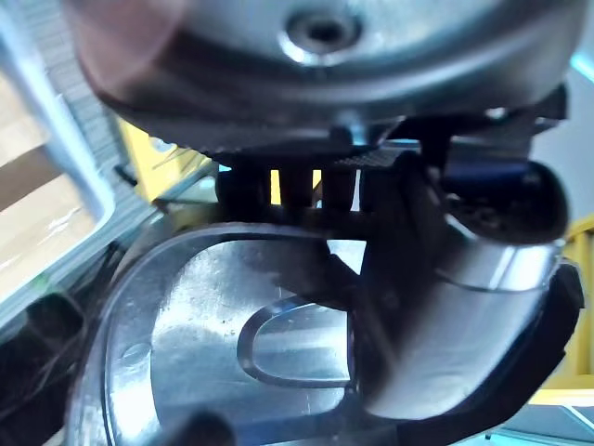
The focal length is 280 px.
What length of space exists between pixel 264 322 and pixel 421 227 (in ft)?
0.30

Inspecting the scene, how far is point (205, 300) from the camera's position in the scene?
116 mm

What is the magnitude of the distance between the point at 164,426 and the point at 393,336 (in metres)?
0.13

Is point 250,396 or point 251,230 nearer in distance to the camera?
point 251,230

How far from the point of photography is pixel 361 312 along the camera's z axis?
88 mm

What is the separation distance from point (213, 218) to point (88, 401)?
0.09 meters

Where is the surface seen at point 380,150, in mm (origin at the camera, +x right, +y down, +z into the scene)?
(17, -21, 68)

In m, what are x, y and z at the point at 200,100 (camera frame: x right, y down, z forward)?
(-0.020, -0.025, 0.050)

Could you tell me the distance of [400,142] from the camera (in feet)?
0.21

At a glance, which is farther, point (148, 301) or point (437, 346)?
point (148, 301)

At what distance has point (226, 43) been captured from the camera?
42 millimetres

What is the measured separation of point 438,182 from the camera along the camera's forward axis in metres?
0.06

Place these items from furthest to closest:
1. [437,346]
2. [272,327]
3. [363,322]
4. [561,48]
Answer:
[272,327], [363,322], [437,346], [561,48]

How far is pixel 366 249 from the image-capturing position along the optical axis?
88 millimetres

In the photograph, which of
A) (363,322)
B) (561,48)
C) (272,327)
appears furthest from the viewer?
(272,327)

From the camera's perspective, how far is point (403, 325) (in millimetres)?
65

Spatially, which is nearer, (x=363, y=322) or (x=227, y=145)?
(x=227, y=145)

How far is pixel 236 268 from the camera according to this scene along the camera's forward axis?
111 millimetres

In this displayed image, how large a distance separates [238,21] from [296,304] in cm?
9.9

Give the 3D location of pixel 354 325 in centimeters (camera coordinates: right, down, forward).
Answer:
(1.5, 3.1, 9.6)

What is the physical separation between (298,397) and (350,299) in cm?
8.6

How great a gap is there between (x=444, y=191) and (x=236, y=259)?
8.0 cm

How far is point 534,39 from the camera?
3.8 cm
